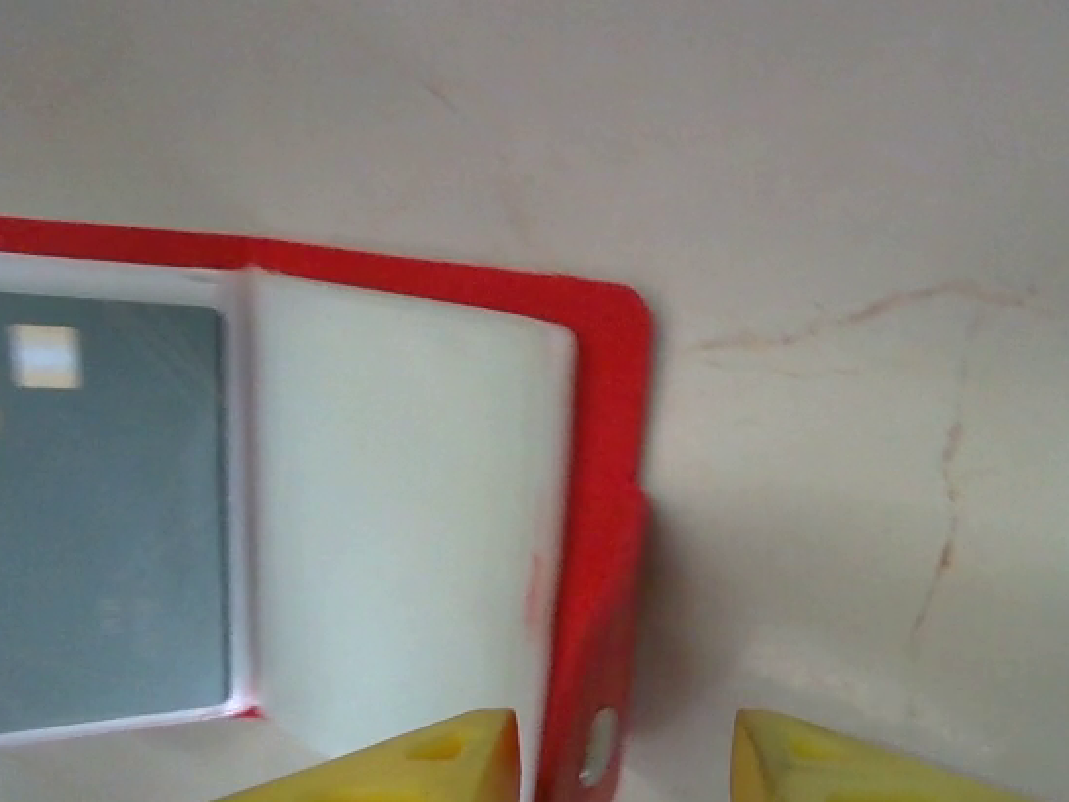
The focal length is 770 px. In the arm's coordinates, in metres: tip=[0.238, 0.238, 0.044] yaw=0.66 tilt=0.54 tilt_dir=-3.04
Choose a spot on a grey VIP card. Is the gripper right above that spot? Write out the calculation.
Grey VIP card: at (110, 608)
Where the gripper would land: (715, 651)
Gap right in the picture ≈ -0.113 m
Gap up in the picture ≈ -0.004 m
Picture right, in the arm's axes = (cos(yaw), sin(yaw)) = (cos(0.66), sin(0.66)) = (0.790, 0.613)
Picture up, in the arm's axes = (-sin(yaw), cos(yaw)) = (-0.613, 0.790)
Move = gap right · picture right + gap up · picture up = -0.113 · (0.790, 0.613) + (-0.004) · (-0.613, 0.790) = (-0.087, -0.072) m
New position = tip + move = (0.238, 0.238) + (-0.087, -0.072) = (0.151, 0.166) m
Distance to move = √((-0.087)² + (-0.072)²) = 0.113 m
Lined up (within 0.02 m)? 0.113 ≥ 0.02, so no
